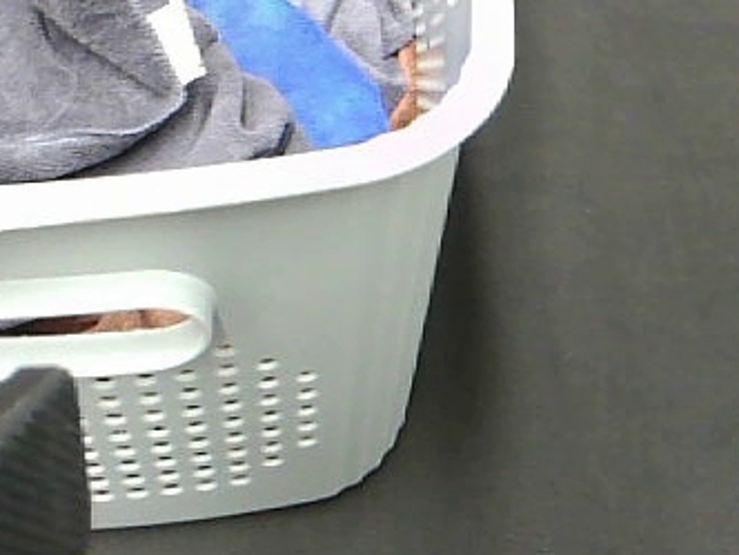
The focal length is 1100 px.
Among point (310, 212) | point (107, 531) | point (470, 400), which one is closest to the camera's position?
point (310, 212)

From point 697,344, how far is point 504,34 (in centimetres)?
21.6

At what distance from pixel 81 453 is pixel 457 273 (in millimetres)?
320

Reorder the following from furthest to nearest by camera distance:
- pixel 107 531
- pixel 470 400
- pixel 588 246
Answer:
pixel 588 246, pixel 470 400, pixel 107 531

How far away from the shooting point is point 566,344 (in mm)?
420

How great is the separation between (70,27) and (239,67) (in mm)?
62

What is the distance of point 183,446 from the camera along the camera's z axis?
322 millimetres

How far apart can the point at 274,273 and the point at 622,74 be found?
30.1 cm

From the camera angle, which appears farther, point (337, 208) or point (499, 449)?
point (499, 449)

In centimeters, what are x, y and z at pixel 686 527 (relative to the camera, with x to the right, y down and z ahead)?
(10.8, 8.4, 38.4)

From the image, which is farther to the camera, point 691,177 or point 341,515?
point 691,177

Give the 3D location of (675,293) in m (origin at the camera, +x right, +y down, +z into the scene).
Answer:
(0.121, 0.006, 0.436)

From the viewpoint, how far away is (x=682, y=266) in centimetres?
44.4

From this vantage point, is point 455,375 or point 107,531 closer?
point 107,531

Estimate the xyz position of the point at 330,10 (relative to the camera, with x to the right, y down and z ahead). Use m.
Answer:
(-0.016, -0.109, 0.442)

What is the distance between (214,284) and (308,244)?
2.4 centimetres

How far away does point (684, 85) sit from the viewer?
502 mm

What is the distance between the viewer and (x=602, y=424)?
40.3 centimetres

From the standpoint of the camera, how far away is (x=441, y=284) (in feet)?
1.420

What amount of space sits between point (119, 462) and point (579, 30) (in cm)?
31.1

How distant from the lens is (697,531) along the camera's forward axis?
383 mm

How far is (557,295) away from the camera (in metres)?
0.432

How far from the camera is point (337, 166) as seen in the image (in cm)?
22.1
